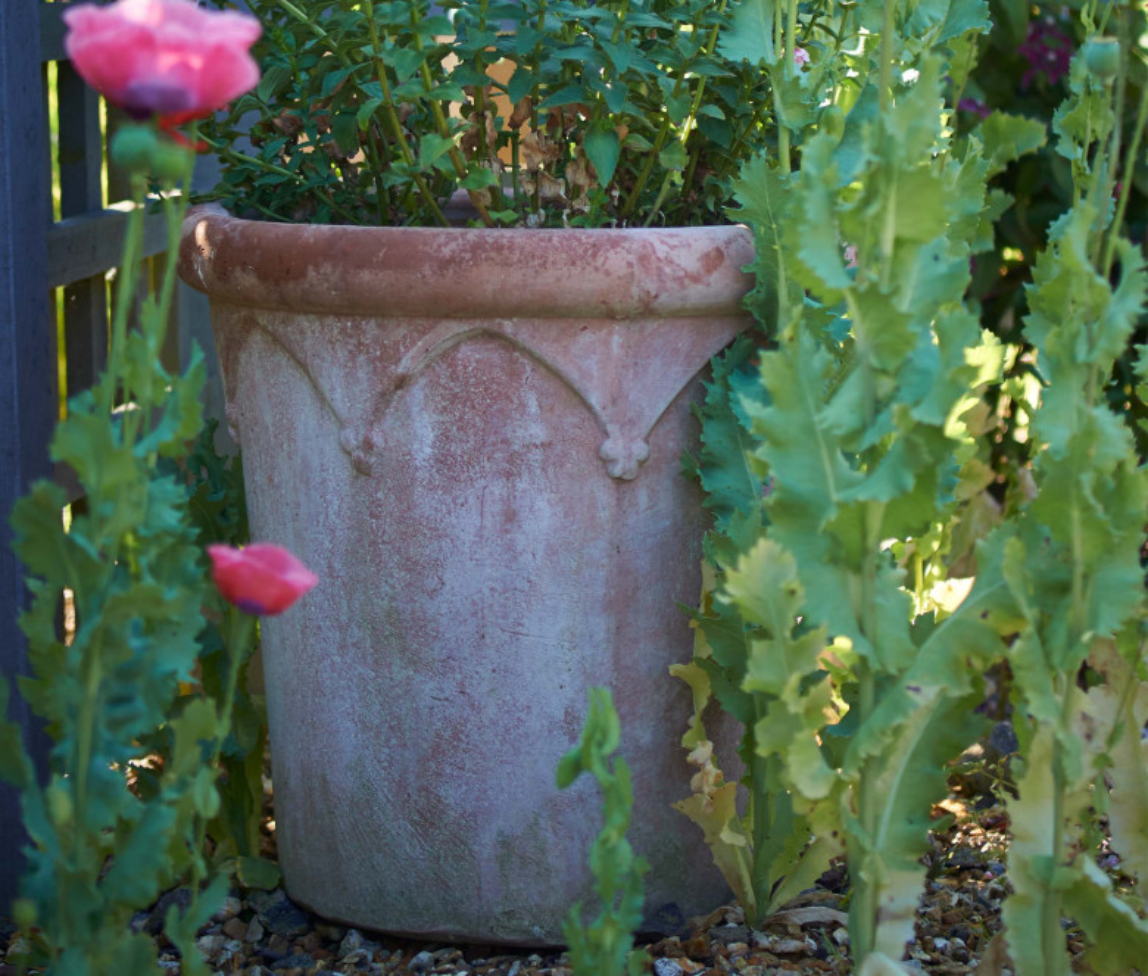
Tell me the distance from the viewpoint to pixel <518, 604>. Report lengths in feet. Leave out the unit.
5.5
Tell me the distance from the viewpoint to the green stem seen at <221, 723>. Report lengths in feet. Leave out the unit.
4.7
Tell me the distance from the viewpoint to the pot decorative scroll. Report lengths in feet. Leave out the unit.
5.4
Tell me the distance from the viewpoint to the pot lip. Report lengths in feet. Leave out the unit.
5.3
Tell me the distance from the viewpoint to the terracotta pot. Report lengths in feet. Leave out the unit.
5.5
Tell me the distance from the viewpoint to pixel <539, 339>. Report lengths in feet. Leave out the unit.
5.4
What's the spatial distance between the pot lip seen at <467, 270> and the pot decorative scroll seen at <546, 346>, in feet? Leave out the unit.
0.3
